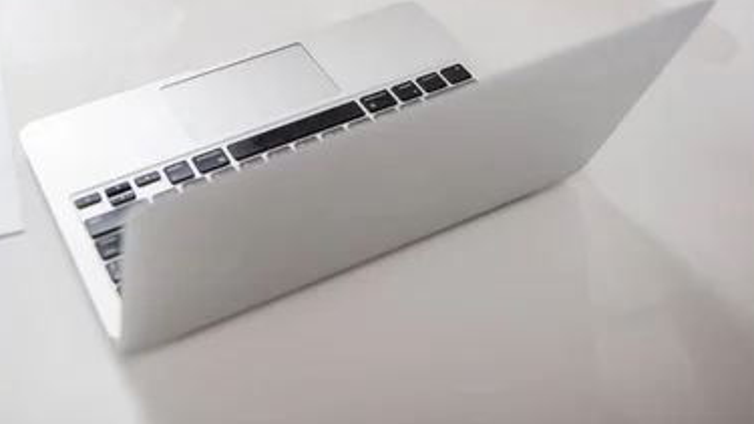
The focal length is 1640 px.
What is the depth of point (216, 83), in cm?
103.4
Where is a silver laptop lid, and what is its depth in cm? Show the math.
Pixel: (385, 181)
Edge pixels: (123, 298), (710, 5)
Size in the image = sqrt((710 - 123)**2 + (298 - 5)**2) = 656 px
Physical size ~ 35.8 cm
Depth = focal length * physical size / size in the image = 1640 * 35.8 / 656 = 89.5 cm
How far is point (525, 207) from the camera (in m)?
0.987
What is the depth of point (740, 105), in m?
1.057
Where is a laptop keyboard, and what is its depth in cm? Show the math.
Pixel: (242, 159)
Edge pixels: (85, 224), (463, 67)
Size in the image = sqrt((463 - 85)**2 + (224 - 67)**2) = 409 px
Physical size ~ 24.4 cm
Depth = focal length * physical size / size in the image = 1640 * 24.4 / 409 = 97.8 cm
